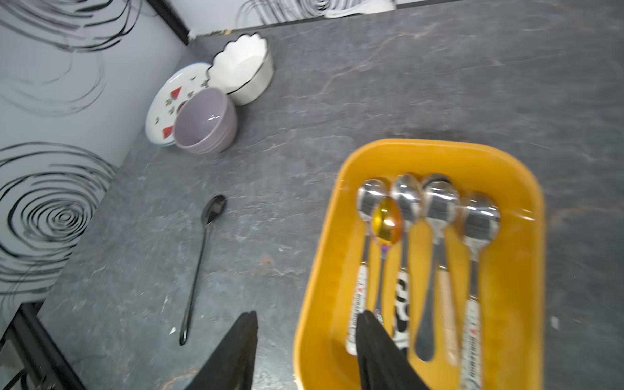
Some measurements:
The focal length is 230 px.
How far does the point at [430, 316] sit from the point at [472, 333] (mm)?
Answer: 33
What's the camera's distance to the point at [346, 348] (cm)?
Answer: 23.6
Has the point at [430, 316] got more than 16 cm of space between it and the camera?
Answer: yes
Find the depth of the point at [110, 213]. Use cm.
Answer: 48.5
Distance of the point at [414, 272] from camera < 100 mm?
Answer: no
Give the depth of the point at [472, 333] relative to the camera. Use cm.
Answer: 20.8
